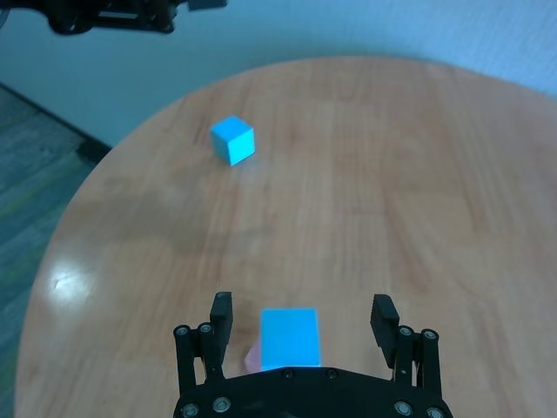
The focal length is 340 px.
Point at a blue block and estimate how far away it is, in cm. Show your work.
Pixel: (291, 339)
Opposite edges: (259, 339), (319, 338)
Span in pixels = sqrt((319 - 259)^2 + (339 - 338)^2) = 60 px
Real span ≈ 3.2 cm
Depth = focal length * real span / span in pixels = 340 * 3.2 / 60 = 18.1 cm
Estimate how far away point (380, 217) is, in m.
0.302
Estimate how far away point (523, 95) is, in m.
0.413
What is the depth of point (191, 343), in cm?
13.9
